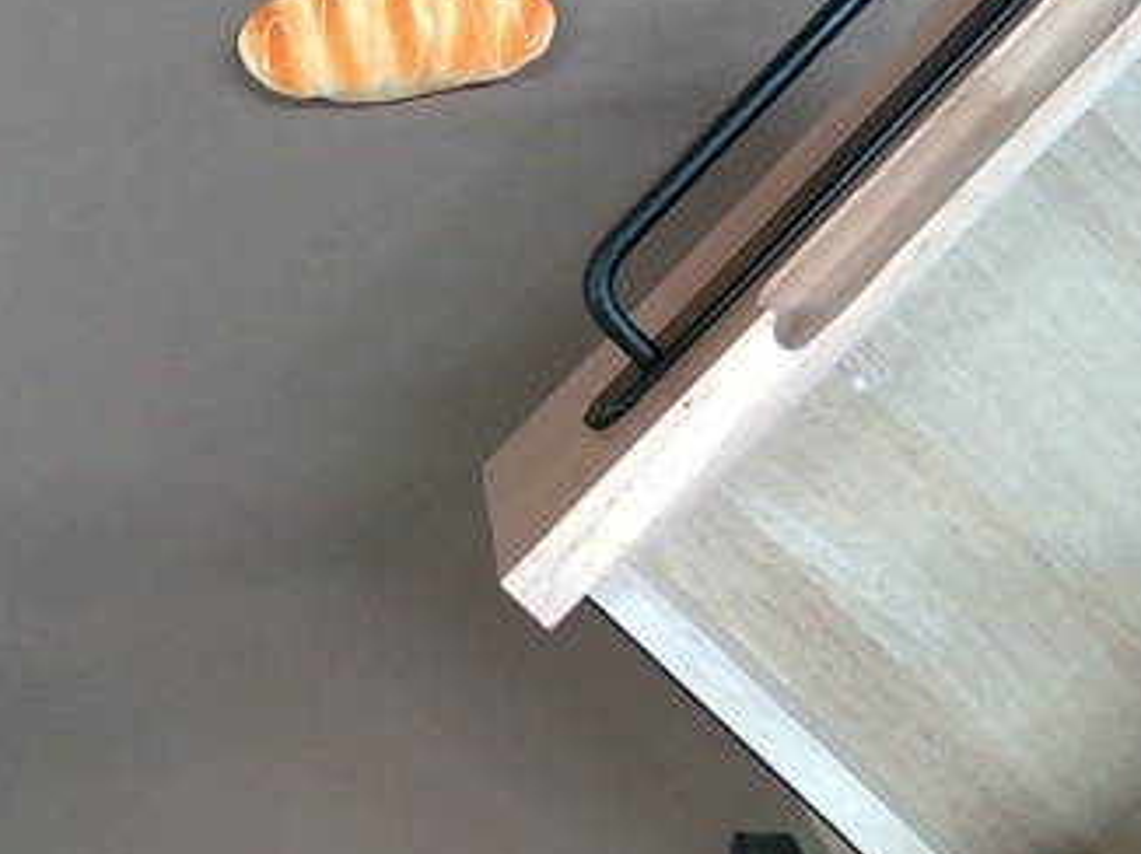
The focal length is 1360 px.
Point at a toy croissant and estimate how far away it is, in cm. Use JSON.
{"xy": [400, 19], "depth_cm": 58.4}
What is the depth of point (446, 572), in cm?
63.0
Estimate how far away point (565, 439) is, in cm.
38.2
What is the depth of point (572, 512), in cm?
31.2
